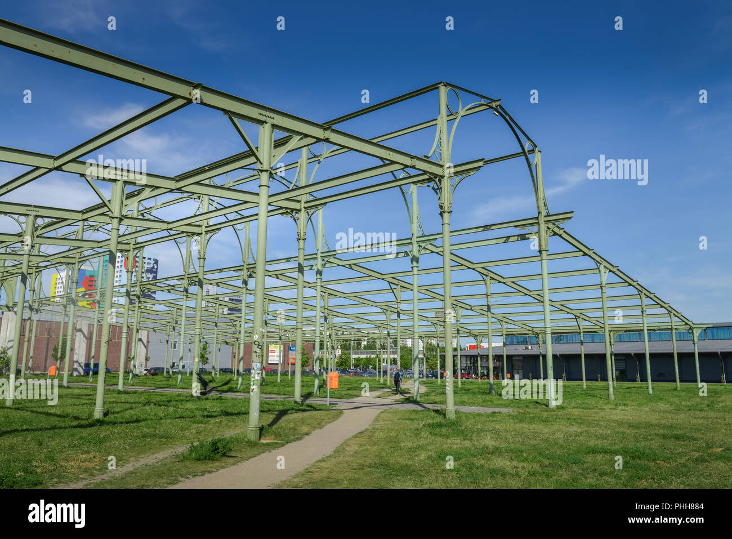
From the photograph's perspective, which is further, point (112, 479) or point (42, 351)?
point (42, 351)

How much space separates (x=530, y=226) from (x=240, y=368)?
2608cm

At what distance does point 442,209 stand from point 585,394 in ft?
75.6

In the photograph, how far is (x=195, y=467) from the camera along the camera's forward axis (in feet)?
27.9

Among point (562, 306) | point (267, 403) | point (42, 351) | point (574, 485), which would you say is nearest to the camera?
point (574, 485)

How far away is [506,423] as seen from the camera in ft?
47.8

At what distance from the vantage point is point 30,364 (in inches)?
2277

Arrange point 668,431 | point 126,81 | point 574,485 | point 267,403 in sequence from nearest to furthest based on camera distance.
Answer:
1. point 574,485
2. point 126,81
3. point 668,431
4. point 267,403

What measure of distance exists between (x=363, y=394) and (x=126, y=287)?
649 inches

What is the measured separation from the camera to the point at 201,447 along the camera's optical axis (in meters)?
9.26

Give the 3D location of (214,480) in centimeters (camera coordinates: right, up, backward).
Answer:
(-249, -346, -757)

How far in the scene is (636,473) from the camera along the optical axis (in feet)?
26.6

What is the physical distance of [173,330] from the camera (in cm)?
4606

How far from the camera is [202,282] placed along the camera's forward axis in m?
23.6

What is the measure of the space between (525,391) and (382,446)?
20.8m

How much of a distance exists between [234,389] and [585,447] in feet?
83.1

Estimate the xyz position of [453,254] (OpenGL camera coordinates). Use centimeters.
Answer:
(520, 87, -2736)

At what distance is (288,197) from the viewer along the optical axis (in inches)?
699

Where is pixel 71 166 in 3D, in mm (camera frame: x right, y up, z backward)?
(-9652, 3381, -15109)

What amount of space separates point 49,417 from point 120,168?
327 inches

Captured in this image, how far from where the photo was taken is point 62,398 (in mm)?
20969

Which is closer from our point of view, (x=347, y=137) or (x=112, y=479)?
(x=112, y=479)

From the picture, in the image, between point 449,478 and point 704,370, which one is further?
point 704,370
